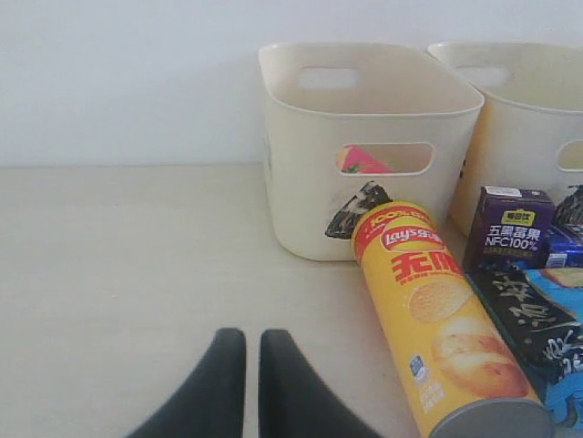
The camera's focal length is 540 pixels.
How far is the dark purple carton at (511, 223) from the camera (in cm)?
43.7
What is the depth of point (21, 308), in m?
0.439
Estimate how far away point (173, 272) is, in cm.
48.5
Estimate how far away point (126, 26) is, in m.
0.588
